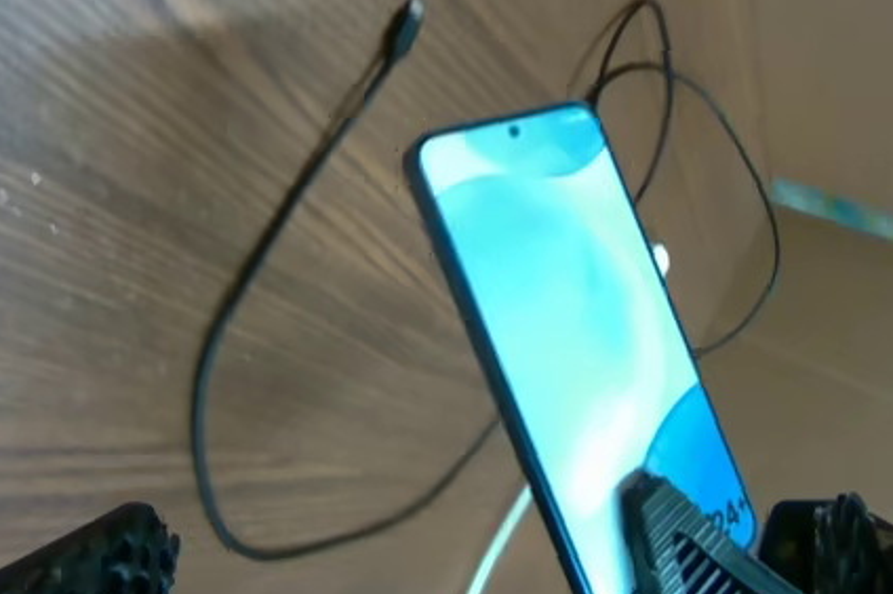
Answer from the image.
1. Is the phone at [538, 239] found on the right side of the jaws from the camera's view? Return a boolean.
True
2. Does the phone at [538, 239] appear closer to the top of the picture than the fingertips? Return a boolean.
True.
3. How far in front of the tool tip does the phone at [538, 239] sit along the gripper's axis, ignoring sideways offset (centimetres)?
12 cm forward.
